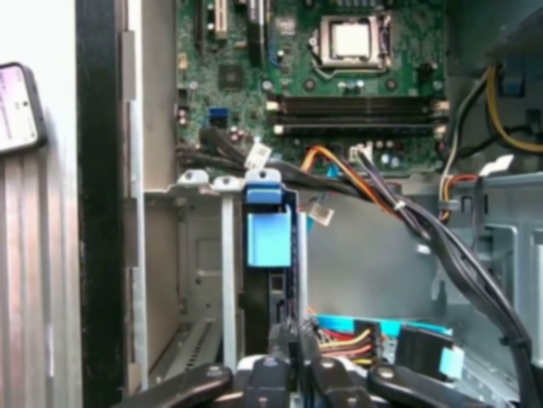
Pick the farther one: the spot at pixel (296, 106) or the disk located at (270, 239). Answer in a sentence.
Checking the spot at pixel (296, 106) against the disk located at (270, 239), the farther from the camera turns out to be the spot at pixel (296, 106).
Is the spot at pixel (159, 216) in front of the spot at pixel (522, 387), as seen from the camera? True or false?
false
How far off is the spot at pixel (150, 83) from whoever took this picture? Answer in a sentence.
From the lens, the spot at pixel (150, 83) is about 23.7cm away.
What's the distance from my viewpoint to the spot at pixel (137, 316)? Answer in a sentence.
The spot at pixel (137, 316) lies at roughly 15.3cm from the camera.
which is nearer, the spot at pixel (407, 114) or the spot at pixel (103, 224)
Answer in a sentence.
In the depth comparison of the spot at pixel (407, 114) and the spot at pixel (103, 224), the closer one is the spot at pixel (103, 224).
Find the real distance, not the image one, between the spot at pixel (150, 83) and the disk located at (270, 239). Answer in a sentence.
The distance from the spot at pixel (150, 83) to the disk located at (270, 239) is 15.2cm.
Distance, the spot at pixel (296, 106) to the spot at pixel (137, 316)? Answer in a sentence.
The actual distance between the spot at pixel (296, 106) and the spot at pixel (137, 316) is close to 21.4cm.
